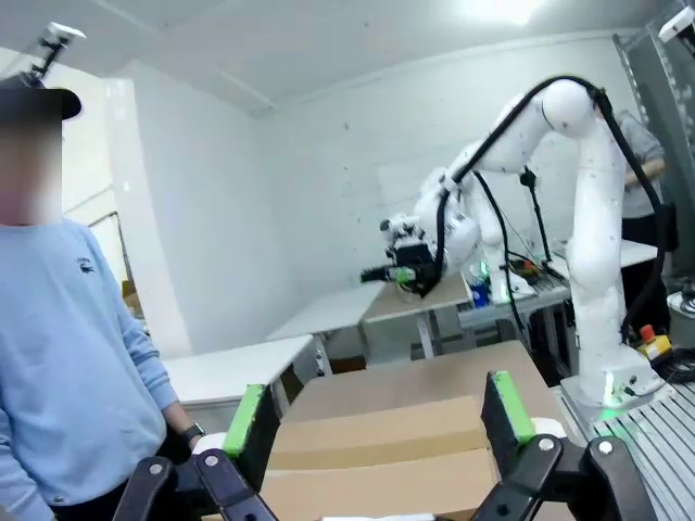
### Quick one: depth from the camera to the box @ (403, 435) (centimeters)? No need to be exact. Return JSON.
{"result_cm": 49}

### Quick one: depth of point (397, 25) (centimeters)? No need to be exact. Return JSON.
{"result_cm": 208}

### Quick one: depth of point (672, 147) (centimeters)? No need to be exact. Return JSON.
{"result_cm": 217}

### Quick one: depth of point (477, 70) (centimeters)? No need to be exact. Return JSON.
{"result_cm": 259}

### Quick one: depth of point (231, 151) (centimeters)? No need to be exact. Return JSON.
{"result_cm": 247}

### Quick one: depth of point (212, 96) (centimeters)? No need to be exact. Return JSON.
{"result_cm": 233}

